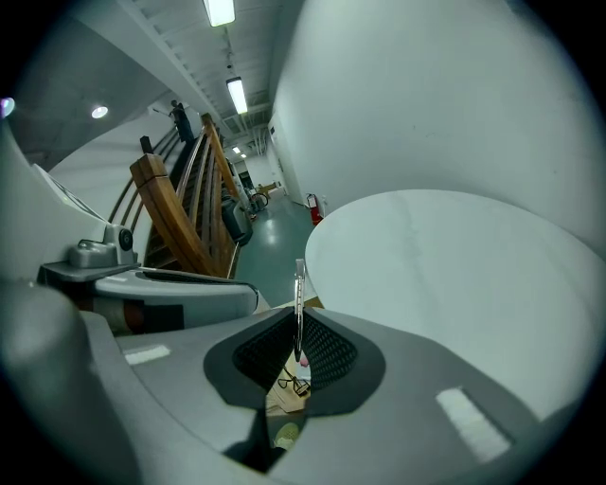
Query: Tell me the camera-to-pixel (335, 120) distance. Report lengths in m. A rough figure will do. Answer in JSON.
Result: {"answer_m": 0.83}
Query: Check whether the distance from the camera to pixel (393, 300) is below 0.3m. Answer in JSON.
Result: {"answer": true}
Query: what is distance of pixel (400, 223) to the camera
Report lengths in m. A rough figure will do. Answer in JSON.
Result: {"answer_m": 0.26}
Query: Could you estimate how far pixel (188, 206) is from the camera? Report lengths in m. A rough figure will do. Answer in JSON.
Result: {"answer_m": 1.03}
